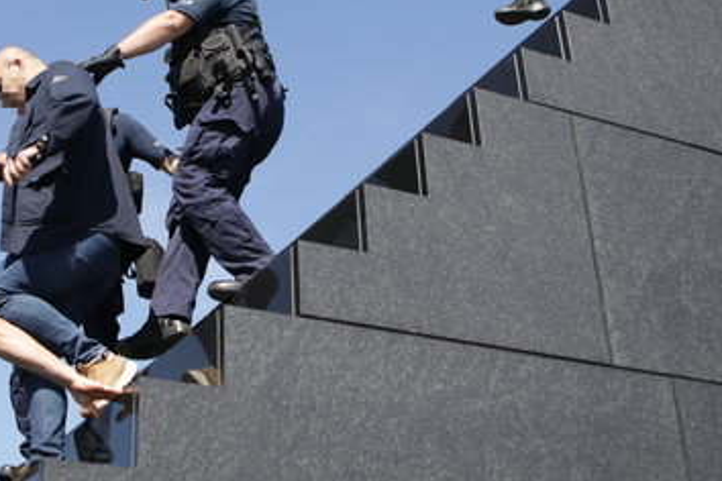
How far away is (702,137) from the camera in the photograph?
549cm

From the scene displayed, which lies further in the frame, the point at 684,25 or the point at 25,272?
the point at 684,25

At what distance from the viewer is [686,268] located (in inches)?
197

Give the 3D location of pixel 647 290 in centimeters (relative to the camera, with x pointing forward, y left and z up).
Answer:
(483, -116, -20)

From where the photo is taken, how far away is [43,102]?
4573mm

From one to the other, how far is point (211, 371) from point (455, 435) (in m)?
0.94

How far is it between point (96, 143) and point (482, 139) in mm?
1650

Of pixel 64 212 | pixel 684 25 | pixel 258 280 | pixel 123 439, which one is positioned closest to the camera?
pixel 123 439

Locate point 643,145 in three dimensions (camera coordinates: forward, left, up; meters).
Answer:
(5.23, -1.26, 0.43)

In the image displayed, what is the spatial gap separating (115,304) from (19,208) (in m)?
0.64

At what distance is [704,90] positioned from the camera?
5670 mm

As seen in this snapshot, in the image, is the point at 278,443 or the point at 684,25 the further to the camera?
the point at 684,25

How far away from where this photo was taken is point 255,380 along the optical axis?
3.63 m

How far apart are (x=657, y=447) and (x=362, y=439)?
1.30 metres

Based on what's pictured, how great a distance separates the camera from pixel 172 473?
3364 mm

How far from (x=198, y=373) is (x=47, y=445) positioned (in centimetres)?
105

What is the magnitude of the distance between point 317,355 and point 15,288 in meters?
1.52

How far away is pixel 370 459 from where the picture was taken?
12.4 ft

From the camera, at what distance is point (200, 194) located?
4842 mm

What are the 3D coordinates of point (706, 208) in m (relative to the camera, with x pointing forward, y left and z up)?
(5.26, -1.53, 0.15)

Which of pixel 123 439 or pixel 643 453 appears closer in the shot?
pixel 123 439

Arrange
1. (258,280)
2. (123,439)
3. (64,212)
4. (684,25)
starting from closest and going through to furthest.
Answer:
(123,439) → (258,280) → (64,212) → (684,25)

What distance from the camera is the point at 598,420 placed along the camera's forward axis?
4.38 metres
